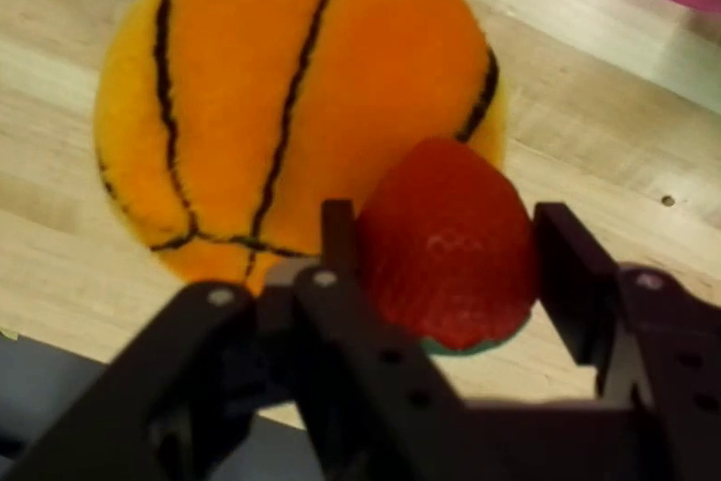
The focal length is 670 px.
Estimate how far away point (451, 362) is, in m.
0.41
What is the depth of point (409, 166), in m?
0.16
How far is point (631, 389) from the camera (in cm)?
10.0
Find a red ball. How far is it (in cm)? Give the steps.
Pixel: (449, 245)
Endpoints: (376, 187), (526, 320)
Apparent size = √((526 - 376)² + (320 - 187)²) = 200 px
True size ≈ 4.4 cm
Depth = focal length · true size / apparent size = 670 · 4.4 / 200 = 14.7 cm
